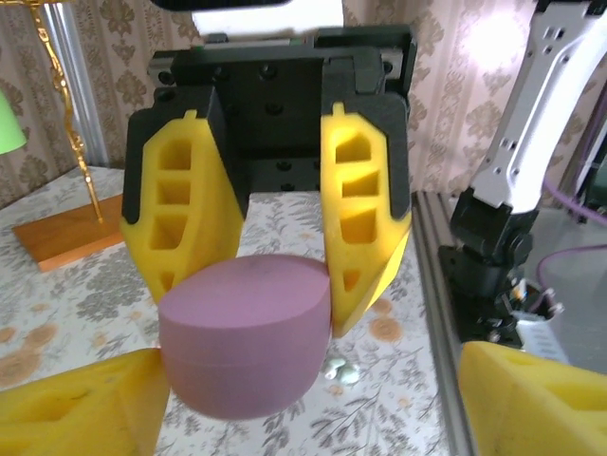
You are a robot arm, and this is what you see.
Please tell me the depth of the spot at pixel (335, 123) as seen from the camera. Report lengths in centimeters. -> It's 11.1 cm away.
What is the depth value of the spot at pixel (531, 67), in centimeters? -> Approximately 35.2 cm.
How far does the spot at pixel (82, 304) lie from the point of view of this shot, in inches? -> The spot at pixel (82, 304) sits about 17.8 in away.
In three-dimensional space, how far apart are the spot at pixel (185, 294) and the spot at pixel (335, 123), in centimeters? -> roughly 6.4 cm
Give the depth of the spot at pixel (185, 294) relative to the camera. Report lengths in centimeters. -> Close to 8.6 cm.
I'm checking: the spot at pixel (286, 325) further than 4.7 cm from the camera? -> yes
